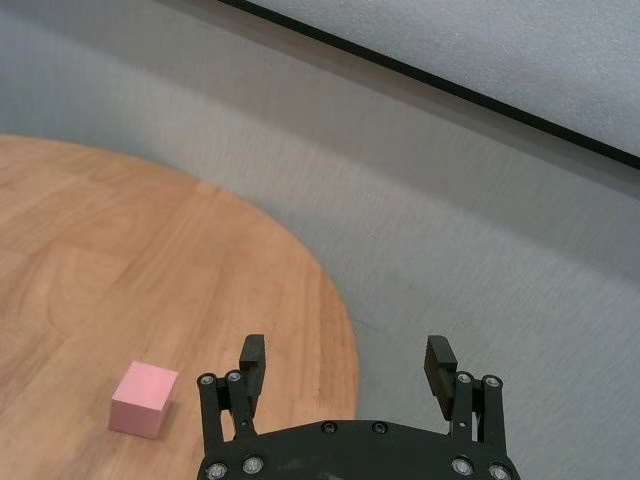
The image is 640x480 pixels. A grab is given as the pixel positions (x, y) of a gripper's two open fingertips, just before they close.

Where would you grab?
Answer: [[103, 398], [184, 417]]

